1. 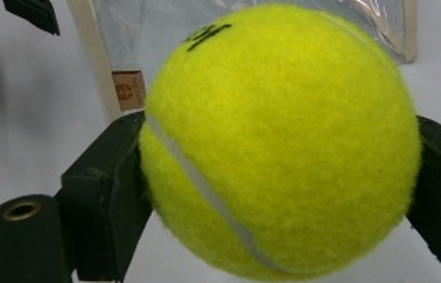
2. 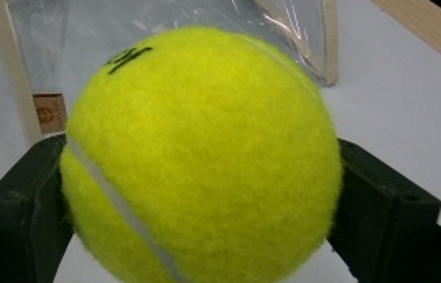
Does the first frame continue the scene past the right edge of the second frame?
no
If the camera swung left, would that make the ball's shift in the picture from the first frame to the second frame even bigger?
no
